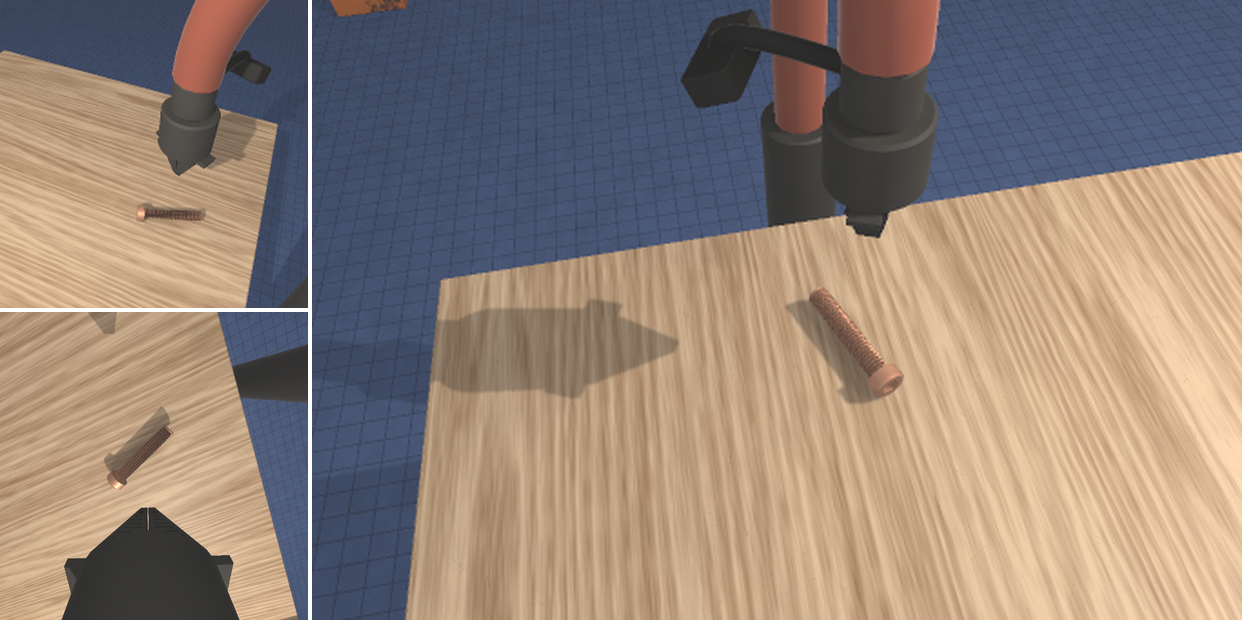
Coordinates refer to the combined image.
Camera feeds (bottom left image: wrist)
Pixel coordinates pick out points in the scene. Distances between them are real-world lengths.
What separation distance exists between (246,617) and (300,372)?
0.537 m

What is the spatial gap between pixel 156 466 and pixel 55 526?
22.3 cm

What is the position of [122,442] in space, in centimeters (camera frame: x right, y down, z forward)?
(-5.0, -3.7, 28.3)

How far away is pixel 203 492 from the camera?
32.2 cm

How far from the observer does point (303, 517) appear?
1.322 m

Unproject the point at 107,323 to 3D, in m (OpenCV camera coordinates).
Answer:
(-0.058, -0.176, 0.227)

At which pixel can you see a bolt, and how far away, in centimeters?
[138, 458], 27.0 centimeters

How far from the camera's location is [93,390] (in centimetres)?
25.4

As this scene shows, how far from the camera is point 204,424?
0.913 ft

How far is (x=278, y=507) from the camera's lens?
1283mm

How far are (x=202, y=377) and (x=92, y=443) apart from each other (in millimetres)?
183

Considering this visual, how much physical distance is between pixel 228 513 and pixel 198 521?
0.178 feet

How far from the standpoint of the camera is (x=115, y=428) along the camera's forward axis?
0.275 m

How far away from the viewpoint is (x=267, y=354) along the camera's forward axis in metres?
0.934

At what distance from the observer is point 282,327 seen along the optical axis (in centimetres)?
89.6
